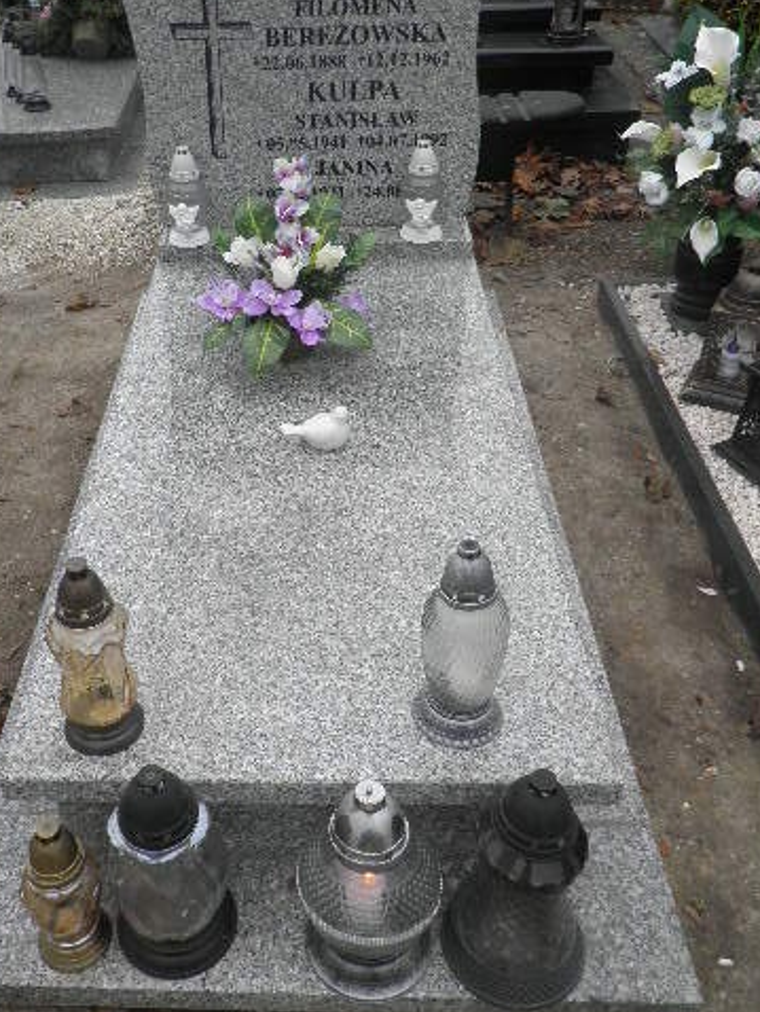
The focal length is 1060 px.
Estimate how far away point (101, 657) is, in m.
1.413
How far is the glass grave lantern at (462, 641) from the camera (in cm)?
146.6
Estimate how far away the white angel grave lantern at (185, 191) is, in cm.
283.7
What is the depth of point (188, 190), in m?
2.779
